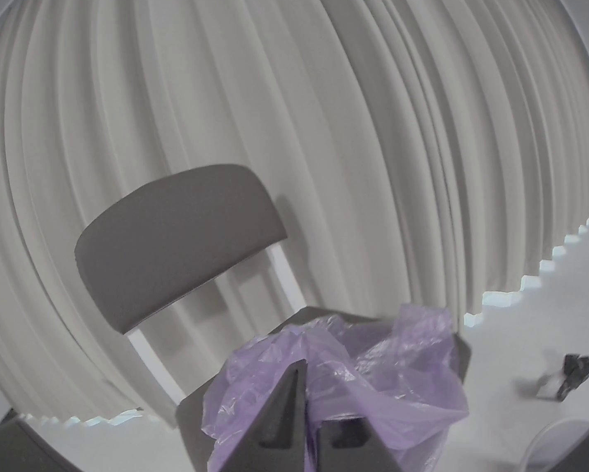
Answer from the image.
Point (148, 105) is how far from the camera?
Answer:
49.6 cm.
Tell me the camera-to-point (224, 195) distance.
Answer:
42.0 cm.
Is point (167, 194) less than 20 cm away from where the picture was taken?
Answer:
Nope.
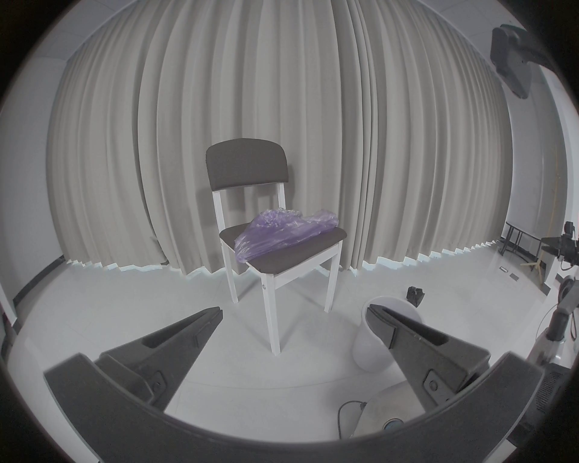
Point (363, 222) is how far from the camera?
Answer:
93.0 cm.
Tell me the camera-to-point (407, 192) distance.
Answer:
92.3 cm.
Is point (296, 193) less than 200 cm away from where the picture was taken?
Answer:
Yep.
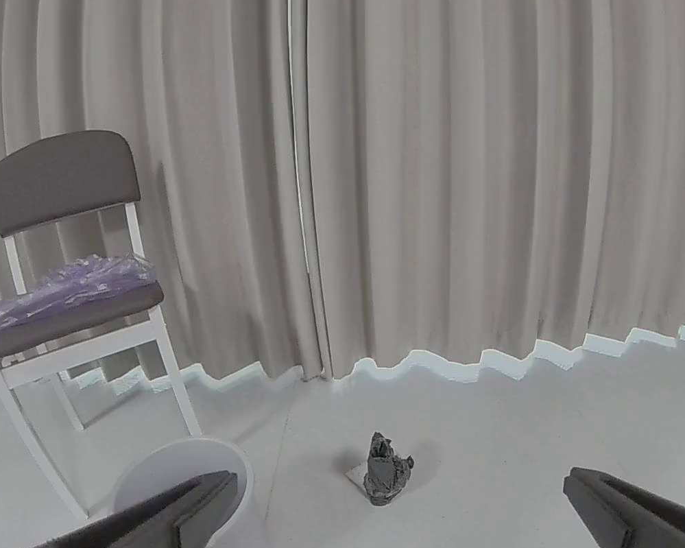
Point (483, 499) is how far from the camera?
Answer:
59.7 cm.
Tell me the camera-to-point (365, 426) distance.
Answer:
87.0 cm.
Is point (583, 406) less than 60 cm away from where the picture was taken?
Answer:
Nope.
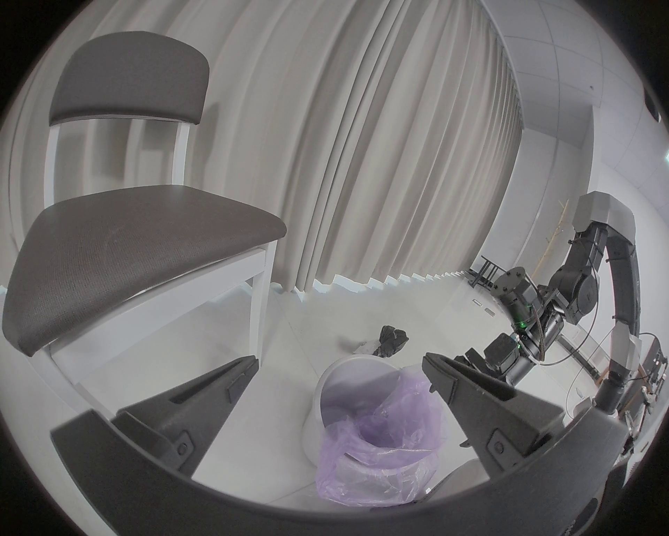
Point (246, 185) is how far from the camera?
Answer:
54.7 cm.
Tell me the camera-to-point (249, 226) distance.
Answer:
22.2 cm.
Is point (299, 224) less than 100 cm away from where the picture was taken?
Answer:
Yep.
